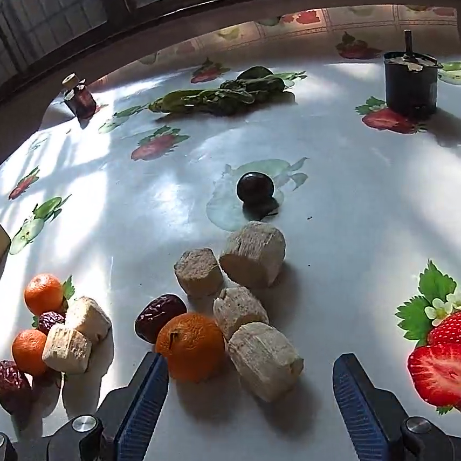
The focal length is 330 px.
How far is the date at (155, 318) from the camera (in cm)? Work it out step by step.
Physical size ≈ 3.3 cm
Endpoints: (138, 336), (178, 296)
Apparent size = √((178 − 138)² + (336 − 296)²) = 57 px
Depth = focal length × physical size ÷ apparent size = 330 × 3.3 ÷ 57 = 19.1 cm
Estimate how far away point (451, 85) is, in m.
0.317
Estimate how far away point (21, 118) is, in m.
1.295
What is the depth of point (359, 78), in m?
0.371
